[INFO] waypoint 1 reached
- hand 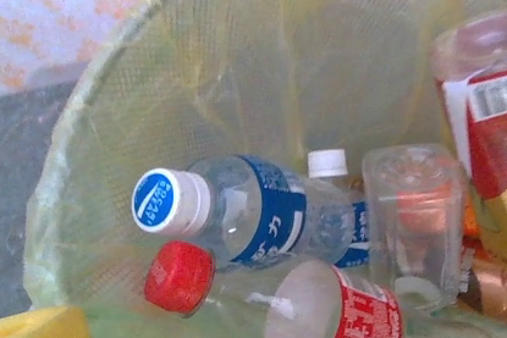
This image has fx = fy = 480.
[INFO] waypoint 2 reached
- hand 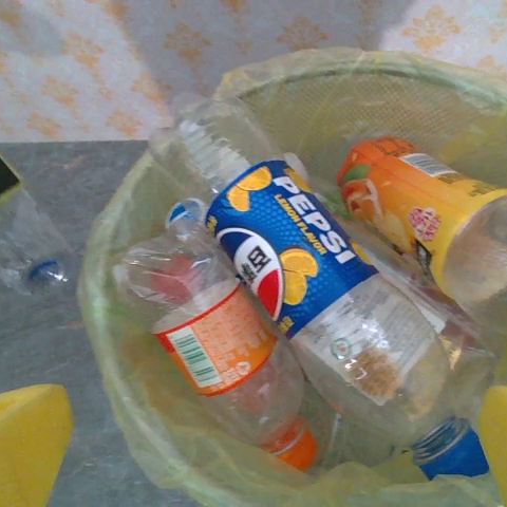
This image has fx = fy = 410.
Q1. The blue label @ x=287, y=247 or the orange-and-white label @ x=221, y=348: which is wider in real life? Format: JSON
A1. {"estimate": "blue label"}

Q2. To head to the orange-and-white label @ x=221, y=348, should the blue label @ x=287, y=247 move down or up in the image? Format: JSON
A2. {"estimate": "down"}

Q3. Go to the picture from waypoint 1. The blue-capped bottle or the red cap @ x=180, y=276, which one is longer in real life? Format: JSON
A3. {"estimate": "blue-capped bottle"}

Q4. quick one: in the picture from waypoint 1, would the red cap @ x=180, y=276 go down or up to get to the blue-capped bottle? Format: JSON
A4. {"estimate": "up"}

